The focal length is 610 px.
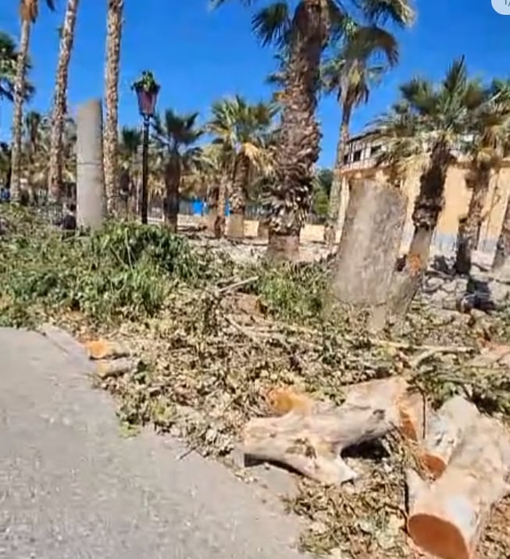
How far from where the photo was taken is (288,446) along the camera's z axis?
12.4ft

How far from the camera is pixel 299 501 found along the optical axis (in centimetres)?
340

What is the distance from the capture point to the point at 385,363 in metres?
5.14

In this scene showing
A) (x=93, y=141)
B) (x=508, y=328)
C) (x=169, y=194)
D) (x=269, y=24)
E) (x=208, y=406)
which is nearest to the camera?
(x=208, y=406)

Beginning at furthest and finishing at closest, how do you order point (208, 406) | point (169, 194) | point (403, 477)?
point (169, 194) > point (208, 406) > point (403, 477)

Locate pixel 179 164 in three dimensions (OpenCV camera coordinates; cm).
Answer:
(-360, -547, 2902)

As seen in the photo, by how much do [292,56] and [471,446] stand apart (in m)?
9.50

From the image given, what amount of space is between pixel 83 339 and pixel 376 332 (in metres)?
2.96

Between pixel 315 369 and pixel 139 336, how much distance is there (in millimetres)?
1899

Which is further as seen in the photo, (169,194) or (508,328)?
(169,194)

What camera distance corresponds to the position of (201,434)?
4121 mm

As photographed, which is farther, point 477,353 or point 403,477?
point 477,353

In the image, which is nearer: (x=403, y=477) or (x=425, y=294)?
(x=403, y=477)

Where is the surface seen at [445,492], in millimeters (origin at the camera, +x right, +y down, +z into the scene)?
(996, 1113, 3195)

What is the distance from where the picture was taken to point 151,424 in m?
4.27

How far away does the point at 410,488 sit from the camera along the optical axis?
3.36 m

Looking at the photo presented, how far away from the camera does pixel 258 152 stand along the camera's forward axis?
86.6ft

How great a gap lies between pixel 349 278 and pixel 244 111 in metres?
21.1

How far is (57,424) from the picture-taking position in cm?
416

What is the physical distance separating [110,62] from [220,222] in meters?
13.6

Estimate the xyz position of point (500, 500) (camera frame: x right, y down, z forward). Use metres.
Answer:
(1.44, 1.30, 3.59)

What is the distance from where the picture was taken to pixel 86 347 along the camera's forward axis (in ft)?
18.6

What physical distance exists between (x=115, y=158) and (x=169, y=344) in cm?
1160
